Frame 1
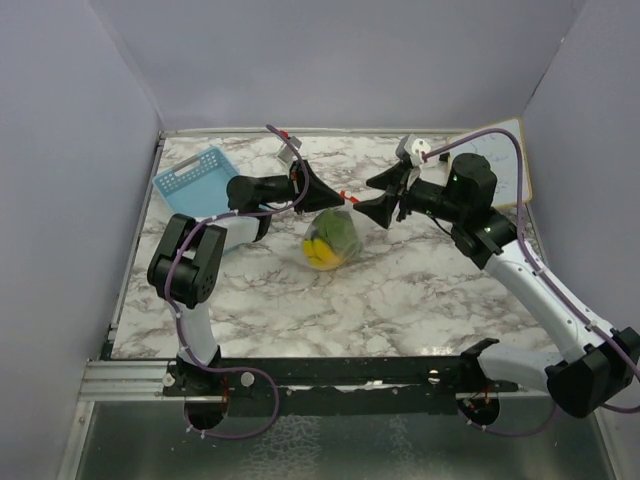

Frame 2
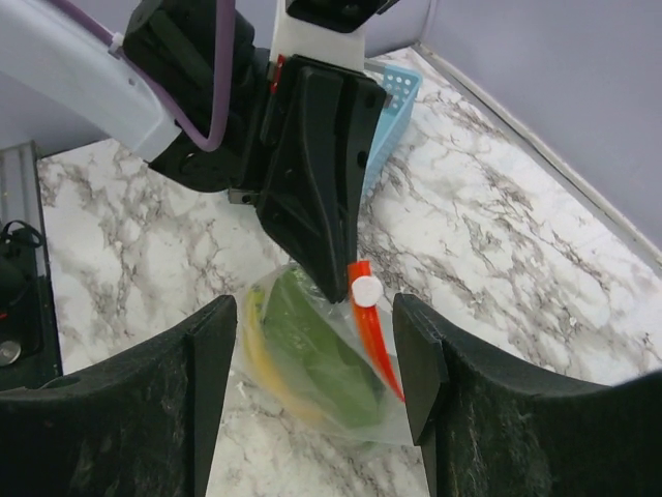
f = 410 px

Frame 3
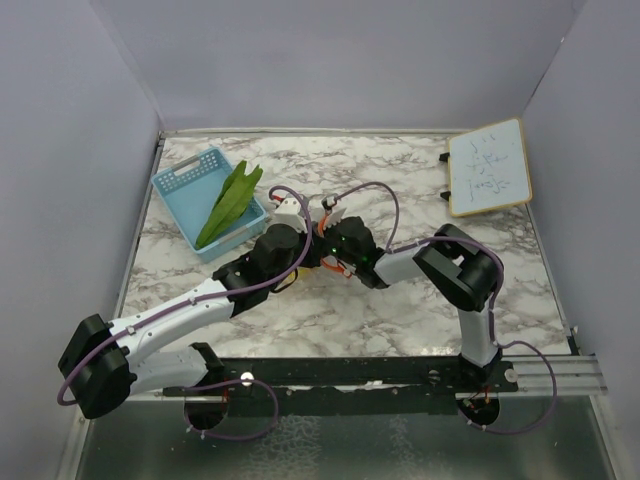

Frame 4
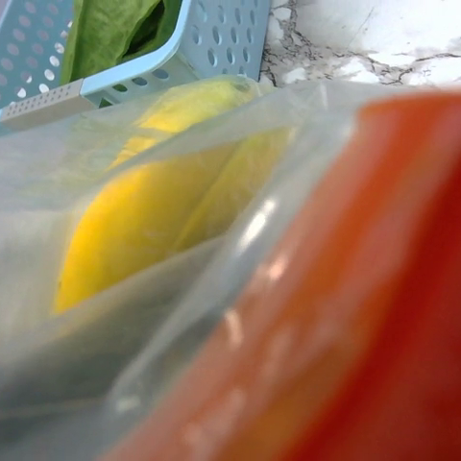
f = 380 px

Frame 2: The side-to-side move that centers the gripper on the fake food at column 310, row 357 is 0.006 m to the left.
